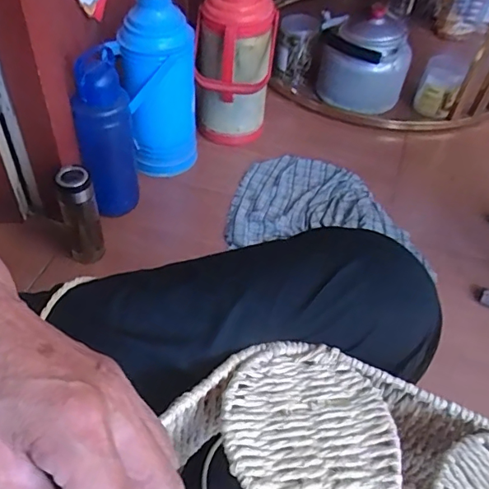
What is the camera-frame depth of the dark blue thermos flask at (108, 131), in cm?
98.4
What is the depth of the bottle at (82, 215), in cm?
93.1
